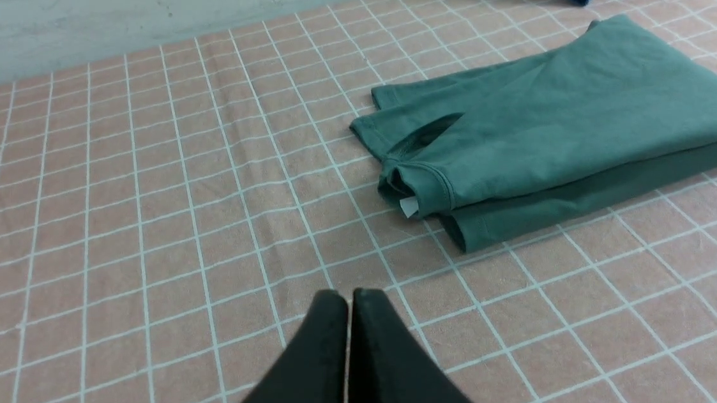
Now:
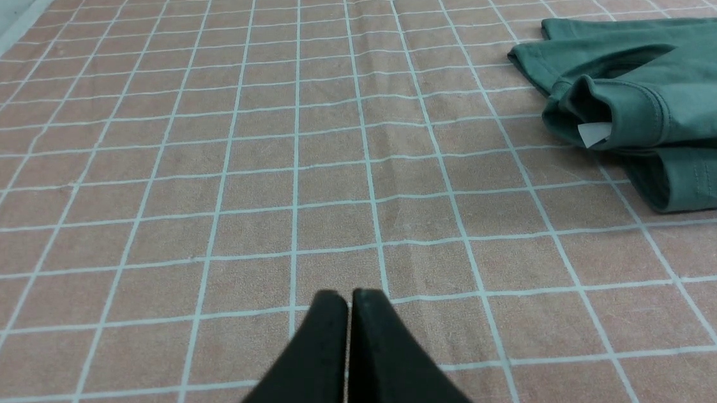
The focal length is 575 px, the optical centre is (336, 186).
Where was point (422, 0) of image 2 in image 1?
[276, 79]
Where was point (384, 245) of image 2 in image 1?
[282, 323]
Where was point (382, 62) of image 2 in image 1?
[253, 151]
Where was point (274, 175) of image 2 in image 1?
[186, 280]
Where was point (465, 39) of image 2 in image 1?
[315, 115]
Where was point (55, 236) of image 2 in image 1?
[19, 378]
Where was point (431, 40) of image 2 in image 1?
[288, 121]
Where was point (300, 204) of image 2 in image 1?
[212, 302]
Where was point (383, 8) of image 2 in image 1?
[244, 92]
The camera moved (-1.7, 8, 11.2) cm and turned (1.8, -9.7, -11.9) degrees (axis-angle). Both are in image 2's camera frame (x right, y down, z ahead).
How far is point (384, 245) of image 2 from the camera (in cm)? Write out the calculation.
In image 1: (282, 323)
Lens distortion: small
Corrected for the turn = (282, 323) rotated by (-1.8, 9.7, 11.9) degrees = (350, 337)
Shift in y = 337 - 245 = 92 px
Pixels from centre = 337 - 186 = 151 px
Depth = (focal length * move down - pixels from centre * move ahead) / shift = (575 * 8 - 151 * 11.2) / 92 = (4600 - 1691.2) / 92 = 2908.8 / 92 = 31.6 cm
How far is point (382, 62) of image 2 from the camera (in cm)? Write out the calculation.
In image 1: (253, 151)
Lens distortion: small
Corrected for the turn = (253, 151) rotated by (-1.8, 9.7, 11.9) degrees = (357, 163)
Shift in y = 163 - 62 = 101 px
Pixels from centre = 163 - 186 = -23 px
Depth = (focal length * move down - pixels from centre * move ahead) / shift = (575 * 8 - (-23) * 11.2) / 101 = (4600 - (-257.6)) / 101 = 4857.6 / 101 = 48.1 cm
